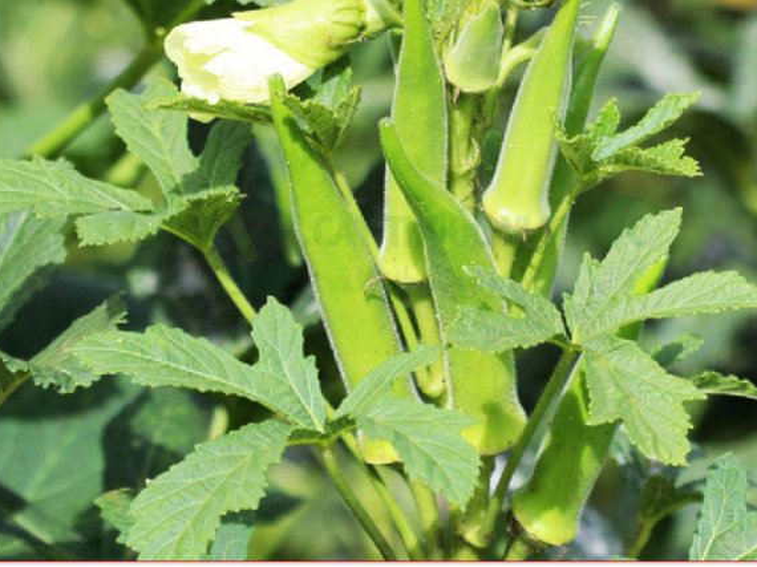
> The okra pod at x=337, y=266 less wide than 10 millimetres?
Nope
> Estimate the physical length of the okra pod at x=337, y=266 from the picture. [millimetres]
146 millimetres
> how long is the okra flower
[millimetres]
73 millimetres
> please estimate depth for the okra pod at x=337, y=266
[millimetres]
800 millimetres
